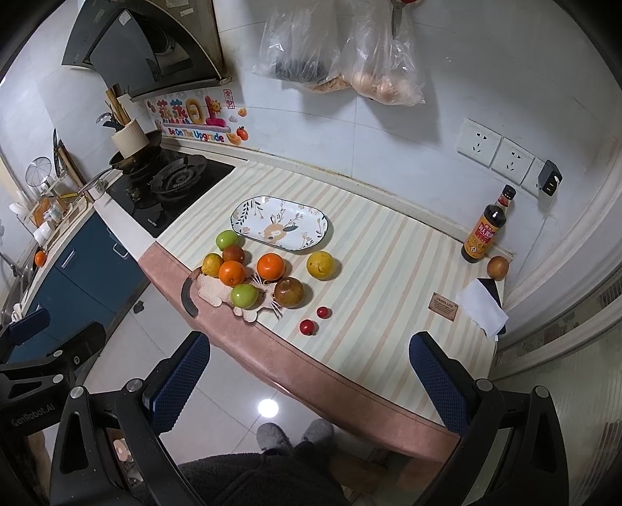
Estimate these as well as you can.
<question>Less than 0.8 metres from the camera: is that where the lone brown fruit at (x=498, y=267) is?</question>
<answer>Yes</answer>
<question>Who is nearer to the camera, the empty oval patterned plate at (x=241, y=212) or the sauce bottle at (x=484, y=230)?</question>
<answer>The sauce bottle is nearer.</answer>
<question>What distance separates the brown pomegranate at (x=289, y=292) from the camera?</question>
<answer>The depth is 0.486 metres.</answer>
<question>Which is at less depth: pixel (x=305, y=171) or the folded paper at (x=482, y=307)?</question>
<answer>The folded paper at (x=482, y=307), I think.</answer>
